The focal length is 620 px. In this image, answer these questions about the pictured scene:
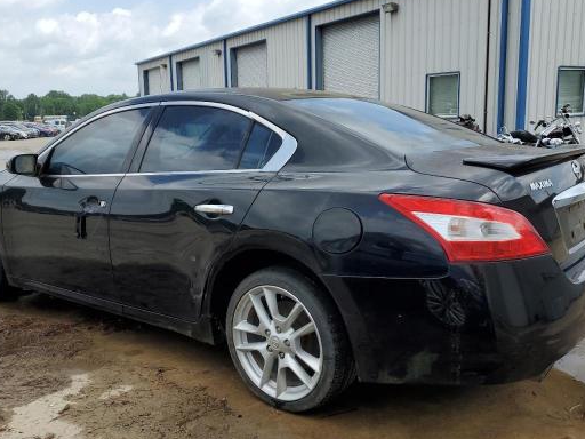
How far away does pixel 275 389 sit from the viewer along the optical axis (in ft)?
9.44

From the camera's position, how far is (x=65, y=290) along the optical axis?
3.87 m

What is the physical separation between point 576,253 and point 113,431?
7.12 ft

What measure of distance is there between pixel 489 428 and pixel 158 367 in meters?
1.74

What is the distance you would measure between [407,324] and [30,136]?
190ft

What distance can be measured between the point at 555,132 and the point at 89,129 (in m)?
8.88

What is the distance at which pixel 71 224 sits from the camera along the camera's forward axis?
3699 millimetres

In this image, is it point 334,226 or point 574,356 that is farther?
point 574,356

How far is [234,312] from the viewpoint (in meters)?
2.97

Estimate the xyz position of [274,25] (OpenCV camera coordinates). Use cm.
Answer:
(-66, -716, 2262)

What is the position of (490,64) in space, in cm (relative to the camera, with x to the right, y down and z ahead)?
(462, -361, 1439)

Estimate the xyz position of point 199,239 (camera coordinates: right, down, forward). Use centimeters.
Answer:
(-46, 10, 302)

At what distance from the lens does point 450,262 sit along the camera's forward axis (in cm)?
230

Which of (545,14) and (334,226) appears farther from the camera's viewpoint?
(545,14)

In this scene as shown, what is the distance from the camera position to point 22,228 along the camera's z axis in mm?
4077

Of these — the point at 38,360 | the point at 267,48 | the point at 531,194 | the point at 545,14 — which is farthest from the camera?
the point at 267,48

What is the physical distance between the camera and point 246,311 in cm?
295

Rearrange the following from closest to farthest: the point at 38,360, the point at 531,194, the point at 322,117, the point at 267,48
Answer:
the point at 531,194, the point at 322,117, the point at 38,360, the point at 267,48

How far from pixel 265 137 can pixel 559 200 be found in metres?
1.35

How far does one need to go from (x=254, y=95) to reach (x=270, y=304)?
1.11 meters

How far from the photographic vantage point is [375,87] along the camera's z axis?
61.2 ft

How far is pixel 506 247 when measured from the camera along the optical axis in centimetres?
232

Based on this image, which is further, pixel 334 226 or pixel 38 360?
pixel 38 360
